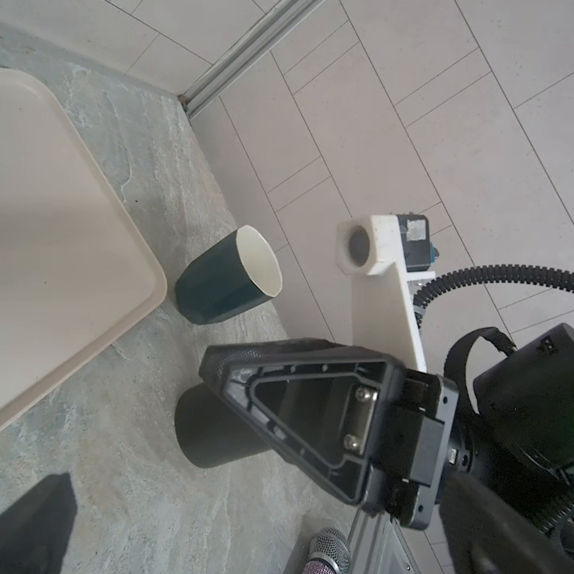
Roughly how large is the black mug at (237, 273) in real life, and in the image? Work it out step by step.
Physical size ≈ 12.7 cm
Edge pixels: (180, 311), (273, 251)
Size in the image = √((273 - 180)² + (311 - 251)²) = 111 px
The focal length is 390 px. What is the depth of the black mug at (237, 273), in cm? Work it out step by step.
Depth = focal length · physical size / size in the image = 390 · 12.7 / 111 = 44.6 cm
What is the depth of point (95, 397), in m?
0.338
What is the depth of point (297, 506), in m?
0.491
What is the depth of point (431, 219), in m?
0.613
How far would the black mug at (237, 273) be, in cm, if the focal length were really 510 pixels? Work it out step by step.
Depth = focal length · physical size / size in the image = 510 · 12.7 / 111 = 58.4 cm
